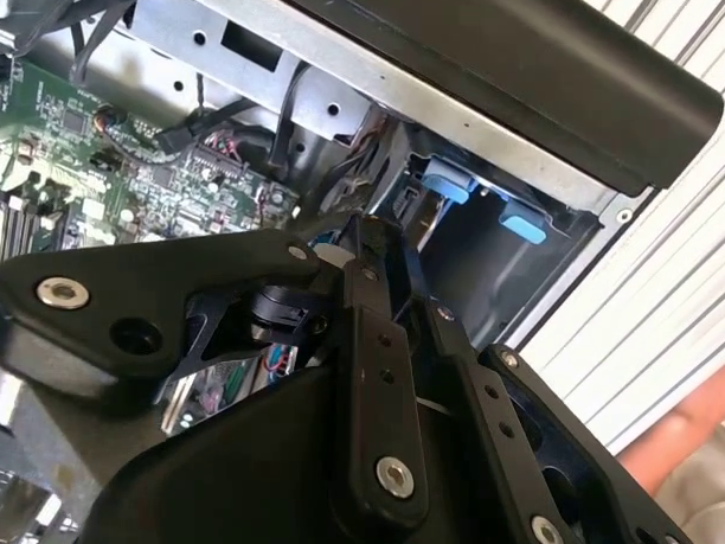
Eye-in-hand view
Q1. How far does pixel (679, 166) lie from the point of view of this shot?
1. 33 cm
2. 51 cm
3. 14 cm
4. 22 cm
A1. 3

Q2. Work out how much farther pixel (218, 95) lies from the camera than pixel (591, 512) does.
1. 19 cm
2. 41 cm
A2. 1

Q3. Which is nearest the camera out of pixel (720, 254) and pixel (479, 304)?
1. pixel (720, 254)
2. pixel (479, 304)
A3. 2

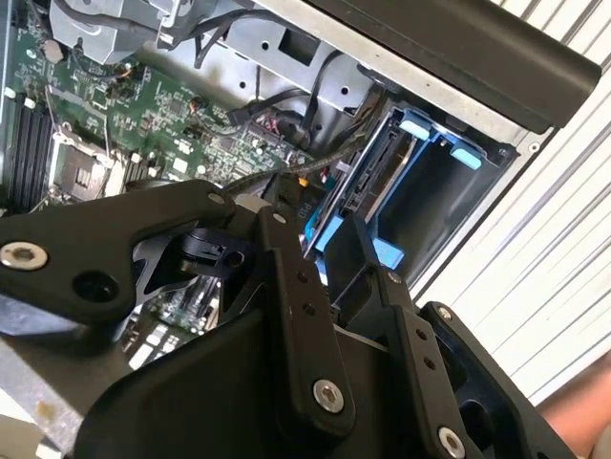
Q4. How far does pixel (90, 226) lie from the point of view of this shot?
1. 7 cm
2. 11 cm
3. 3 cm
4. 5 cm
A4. 1

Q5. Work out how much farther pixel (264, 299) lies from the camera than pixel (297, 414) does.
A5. 3 cm.

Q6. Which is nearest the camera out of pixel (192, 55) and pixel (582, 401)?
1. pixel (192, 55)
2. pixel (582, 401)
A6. 1

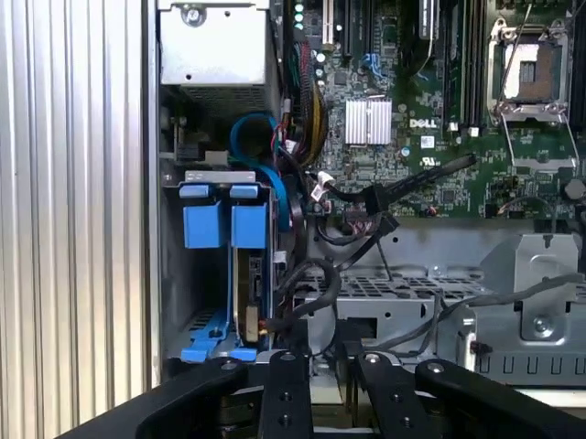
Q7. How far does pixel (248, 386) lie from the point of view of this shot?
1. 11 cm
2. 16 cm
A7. 1

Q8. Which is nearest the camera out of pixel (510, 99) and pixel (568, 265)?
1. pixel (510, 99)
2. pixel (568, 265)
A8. 2

